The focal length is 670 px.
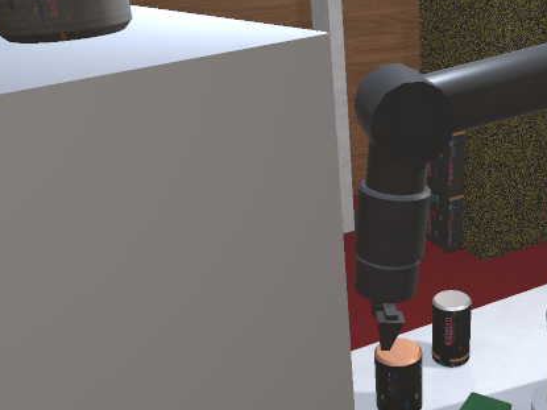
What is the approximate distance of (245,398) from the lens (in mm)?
447

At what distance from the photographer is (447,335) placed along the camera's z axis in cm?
109.6

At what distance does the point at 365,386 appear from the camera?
43.42 inches

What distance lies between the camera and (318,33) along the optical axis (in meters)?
0.41

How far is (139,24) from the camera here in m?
0.52

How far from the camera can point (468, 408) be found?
96.5cm

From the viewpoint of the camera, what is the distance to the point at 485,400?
977mm

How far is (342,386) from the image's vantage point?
49.8cm

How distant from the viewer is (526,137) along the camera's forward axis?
2714mm
